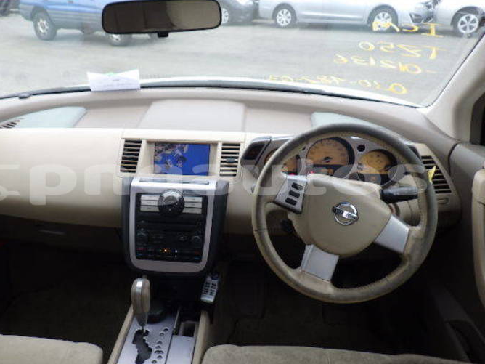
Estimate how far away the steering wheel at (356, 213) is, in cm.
101.3
